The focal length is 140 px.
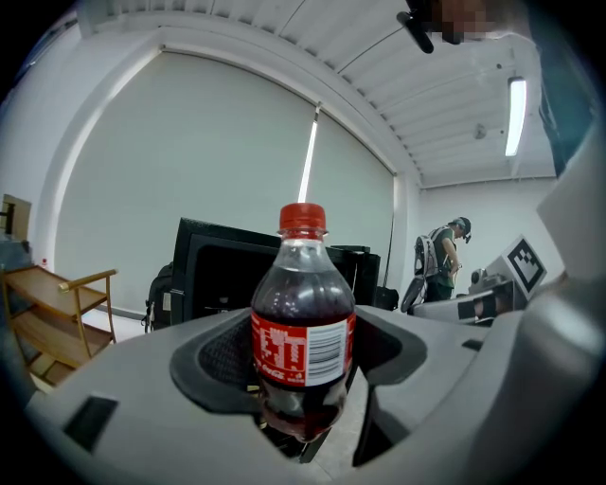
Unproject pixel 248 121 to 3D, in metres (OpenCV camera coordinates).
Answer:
(-0.422, -0.930, 0.884)

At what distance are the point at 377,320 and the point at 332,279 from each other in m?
0.031

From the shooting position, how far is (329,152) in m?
1.347

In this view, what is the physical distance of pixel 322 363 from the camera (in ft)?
0.176

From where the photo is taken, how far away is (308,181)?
3.959 feet

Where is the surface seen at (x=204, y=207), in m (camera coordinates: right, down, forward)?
(-0.607, -0.205, 0.777)

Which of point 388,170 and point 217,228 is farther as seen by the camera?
point 388,170

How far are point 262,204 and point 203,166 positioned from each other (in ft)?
1.568

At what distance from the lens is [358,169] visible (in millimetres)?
1632

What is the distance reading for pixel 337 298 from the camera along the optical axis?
0.210 feet

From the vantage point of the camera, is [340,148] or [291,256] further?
[340,148]

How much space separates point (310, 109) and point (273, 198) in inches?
45.20

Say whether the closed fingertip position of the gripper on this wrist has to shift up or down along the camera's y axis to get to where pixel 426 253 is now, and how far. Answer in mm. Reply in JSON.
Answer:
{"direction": "down", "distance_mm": 78}

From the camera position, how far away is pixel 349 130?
1.523m

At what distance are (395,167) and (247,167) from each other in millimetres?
2499

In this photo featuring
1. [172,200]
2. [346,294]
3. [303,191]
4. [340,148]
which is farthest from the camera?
[340,148]

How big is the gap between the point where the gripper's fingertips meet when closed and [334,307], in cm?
5.4

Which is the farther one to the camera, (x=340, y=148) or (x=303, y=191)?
(x=340, y=148)

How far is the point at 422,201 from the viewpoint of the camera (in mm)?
2702

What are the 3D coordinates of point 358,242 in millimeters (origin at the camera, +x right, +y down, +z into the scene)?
(654, 25, 1620)

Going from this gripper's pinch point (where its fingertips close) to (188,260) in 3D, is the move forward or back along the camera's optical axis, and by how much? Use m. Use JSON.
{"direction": "forward", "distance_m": 0.067}

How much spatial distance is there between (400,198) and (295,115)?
210.7 cm

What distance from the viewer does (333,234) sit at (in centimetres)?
138.2

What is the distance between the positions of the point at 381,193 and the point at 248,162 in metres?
1.899

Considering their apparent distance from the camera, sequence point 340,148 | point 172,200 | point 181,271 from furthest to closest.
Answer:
point 340,148, point 172,200, point 181,271

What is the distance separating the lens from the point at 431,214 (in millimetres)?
2535

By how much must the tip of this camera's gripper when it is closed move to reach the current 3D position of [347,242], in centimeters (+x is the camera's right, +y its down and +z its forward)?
(48.2, -3.1, 140.2)
